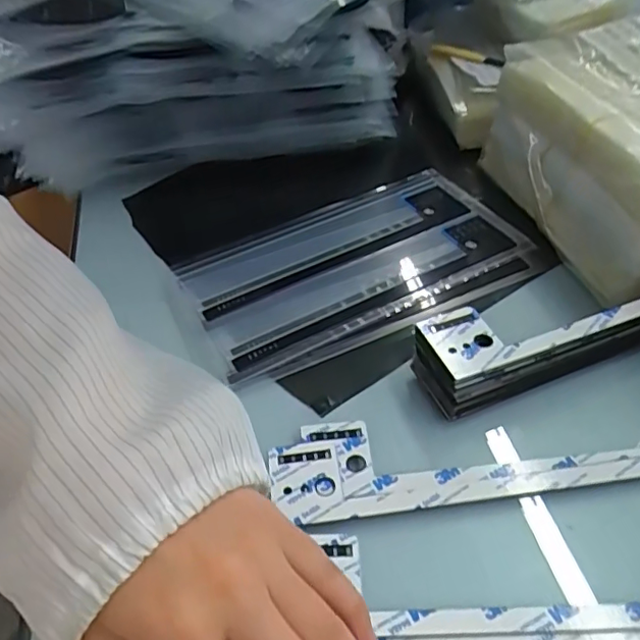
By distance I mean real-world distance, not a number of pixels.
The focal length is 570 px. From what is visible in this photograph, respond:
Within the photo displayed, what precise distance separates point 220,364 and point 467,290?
0.169 meters

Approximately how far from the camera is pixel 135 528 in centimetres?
20.3

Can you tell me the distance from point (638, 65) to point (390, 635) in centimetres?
38.2

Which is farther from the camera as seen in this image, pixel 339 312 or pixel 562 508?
pixel 339 312

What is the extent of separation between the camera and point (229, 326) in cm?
37.0

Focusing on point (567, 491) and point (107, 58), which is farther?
point (107, 58)

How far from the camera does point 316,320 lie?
367mm

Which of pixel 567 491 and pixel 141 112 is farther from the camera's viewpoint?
pixel 141 112

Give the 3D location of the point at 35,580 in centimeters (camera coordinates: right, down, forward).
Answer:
(-10.4, 9.5, 20.7)

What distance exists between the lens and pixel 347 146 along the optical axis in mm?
503

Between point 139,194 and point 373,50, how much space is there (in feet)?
0.746

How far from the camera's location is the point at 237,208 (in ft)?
1.766

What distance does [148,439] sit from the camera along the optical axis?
8.72 inches

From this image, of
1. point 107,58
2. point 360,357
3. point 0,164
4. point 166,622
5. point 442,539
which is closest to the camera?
point 166,622

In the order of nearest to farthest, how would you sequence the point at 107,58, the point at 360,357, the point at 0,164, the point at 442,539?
the point at 442,539, the point at 360,357, the point at 107,58, the point at 0,164

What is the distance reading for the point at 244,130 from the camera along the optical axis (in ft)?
1.566

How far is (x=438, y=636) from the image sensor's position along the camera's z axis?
239 millimetres

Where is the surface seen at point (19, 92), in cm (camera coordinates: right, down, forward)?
(-21.6, -16.4, 41.0)

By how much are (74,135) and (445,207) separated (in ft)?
0.953

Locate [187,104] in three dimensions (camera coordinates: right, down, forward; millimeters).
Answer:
(-102, -165, 434)

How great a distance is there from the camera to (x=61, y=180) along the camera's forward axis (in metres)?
0.504

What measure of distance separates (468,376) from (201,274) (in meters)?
0.205

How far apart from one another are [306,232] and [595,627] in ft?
0.994
